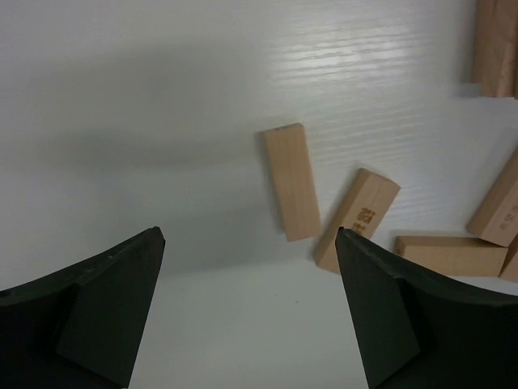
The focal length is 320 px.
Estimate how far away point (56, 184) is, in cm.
21.1
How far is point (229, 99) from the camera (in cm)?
19.6
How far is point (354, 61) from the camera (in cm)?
19.0
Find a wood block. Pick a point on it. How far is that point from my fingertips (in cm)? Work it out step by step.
Where the fingertips would meet: at (247, 234), depth ~ 14.9 cm
Wood block: at (286, 147), depth ~ 19.5 cm
Ahead = object depth - fingertip depth = 19.5 - 14.9 = 4.6 cm
Right of the fingertips ~ 2.2 cm
Down from the fingertips ~ -4.7 cm
Distance = sqrt(ahead**2 + right**2 + down**2) = sqrt(4.6**2 + 2.2**2 + (-4.7)**2) = 6.9 cm
